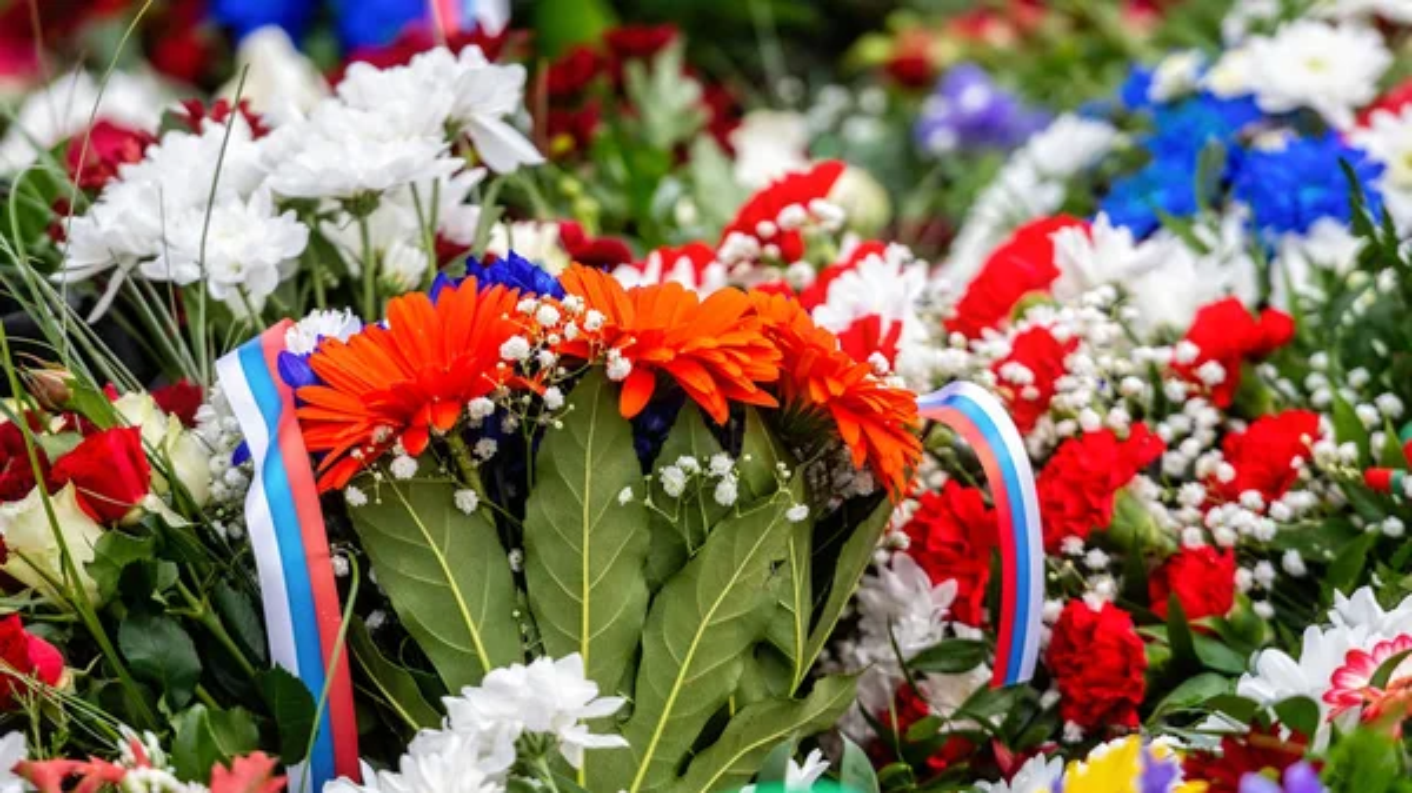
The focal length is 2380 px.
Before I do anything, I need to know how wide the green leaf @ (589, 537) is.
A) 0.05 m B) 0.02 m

A

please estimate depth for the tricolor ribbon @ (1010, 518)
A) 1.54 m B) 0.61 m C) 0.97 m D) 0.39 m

C

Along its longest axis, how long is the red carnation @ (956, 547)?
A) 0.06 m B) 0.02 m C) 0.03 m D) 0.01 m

A

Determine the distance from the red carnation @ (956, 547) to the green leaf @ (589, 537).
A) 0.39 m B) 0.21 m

B

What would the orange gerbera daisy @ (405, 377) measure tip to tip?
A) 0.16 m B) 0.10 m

B

